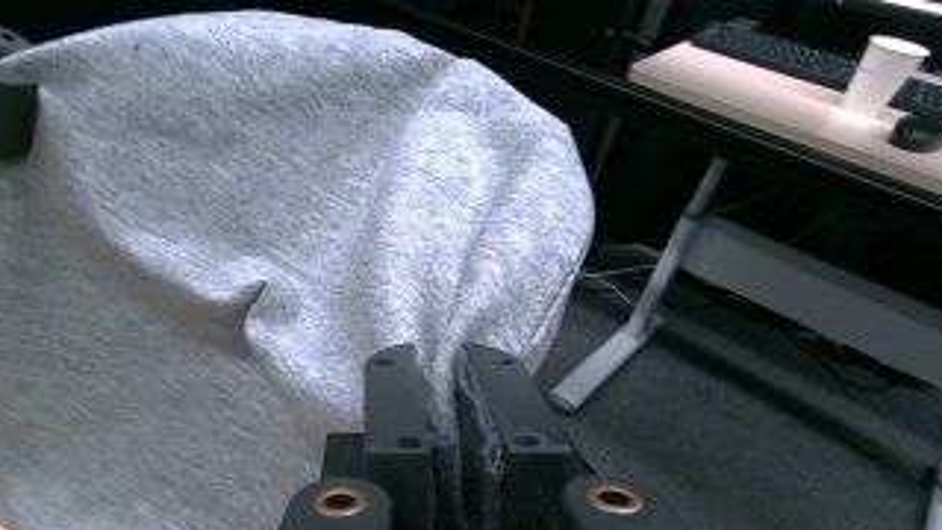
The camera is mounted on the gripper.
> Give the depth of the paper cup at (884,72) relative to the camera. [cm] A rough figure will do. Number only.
93
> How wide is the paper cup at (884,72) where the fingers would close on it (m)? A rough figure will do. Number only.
0.07
